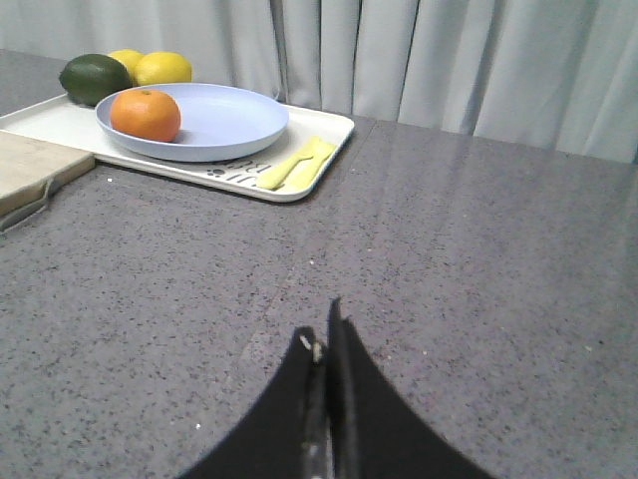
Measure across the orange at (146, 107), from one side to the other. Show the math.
Real size ≈ 5.6 cm
Opposite edges: (142, 137), (150, 89)
Apparent size = √((150 − 142)² + (137 − 89)²) = 49 px
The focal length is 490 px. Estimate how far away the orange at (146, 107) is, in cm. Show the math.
Depth = focal length × real size / apparent size = 490 × 5.6 / 49 = 56.0 cm
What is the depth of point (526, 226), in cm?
49.8
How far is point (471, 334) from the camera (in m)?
0.352
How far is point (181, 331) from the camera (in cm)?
32.7
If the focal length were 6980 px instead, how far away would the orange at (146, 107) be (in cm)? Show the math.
Depth = focal length × real size / apparent size = 6980 × 5.6 / 49 = 797.7 cm
